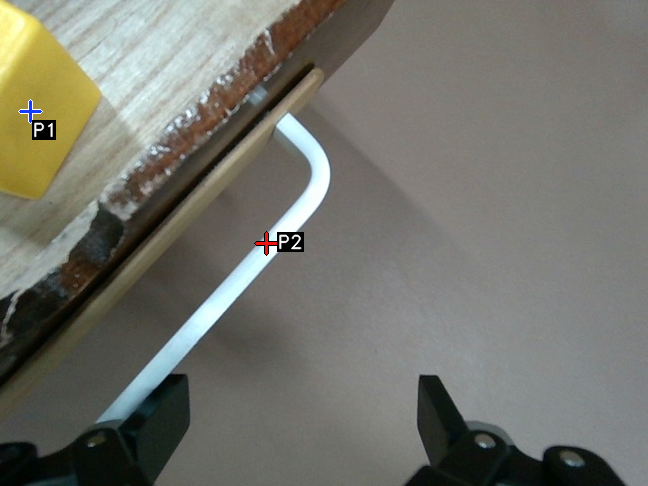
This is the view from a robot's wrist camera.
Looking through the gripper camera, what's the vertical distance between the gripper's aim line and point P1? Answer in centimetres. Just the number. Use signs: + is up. +10.9
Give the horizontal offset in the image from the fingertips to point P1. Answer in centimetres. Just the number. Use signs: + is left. +8.5
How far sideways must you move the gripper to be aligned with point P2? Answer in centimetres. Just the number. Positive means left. +0.9
